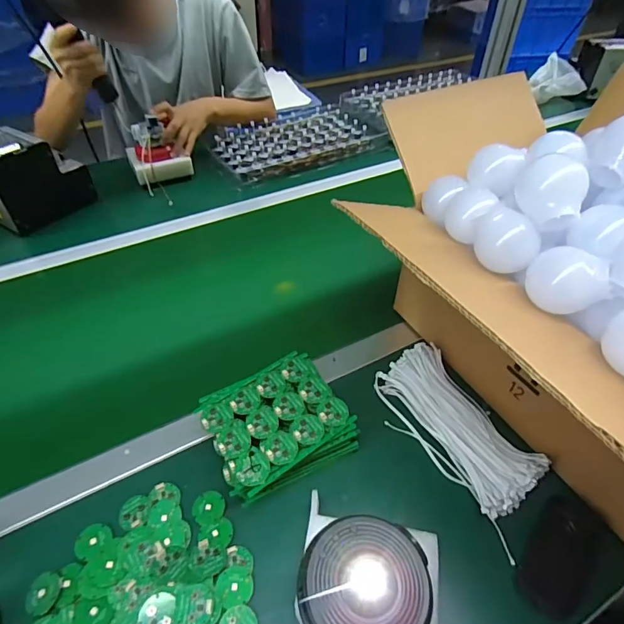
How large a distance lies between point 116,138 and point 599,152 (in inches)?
42.78

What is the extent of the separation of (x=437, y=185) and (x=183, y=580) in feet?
1.66

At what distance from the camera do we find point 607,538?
44.4cm

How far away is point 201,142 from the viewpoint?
1008 mm

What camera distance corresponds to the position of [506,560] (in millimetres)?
427

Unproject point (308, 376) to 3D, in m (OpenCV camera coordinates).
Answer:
(-0.004, 0.077, 0.504)

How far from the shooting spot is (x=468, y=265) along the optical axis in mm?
450

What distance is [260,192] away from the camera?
93.4cm

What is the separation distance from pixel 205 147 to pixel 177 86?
155 mm

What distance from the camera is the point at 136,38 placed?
2.829ft

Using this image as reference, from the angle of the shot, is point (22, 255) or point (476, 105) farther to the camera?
point (22, 255)

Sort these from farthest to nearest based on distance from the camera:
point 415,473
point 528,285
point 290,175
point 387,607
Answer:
point 290,175 → point 415,473 → point 528,285 → point 387,607

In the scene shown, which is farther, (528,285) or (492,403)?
(492,403)

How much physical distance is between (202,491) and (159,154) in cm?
72.6

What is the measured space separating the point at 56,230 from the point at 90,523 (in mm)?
620

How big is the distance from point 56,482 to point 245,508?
21.2 centimetres

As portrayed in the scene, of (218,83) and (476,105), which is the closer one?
(476,105)

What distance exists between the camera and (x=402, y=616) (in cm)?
32.2

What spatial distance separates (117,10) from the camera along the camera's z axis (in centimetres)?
79.2

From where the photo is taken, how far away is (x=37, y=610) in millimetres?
390

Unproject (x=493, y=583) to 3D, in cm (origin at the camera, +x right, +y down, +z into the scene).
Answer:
(17.9, 26.8, 41.8)

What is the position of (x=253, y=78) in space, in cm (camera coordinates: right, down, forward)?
(-14.4, -57.0, 103.6)

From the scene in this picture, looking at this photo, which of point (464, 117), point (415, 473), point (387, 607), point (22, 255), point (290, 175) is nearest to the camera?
point (387, 607)
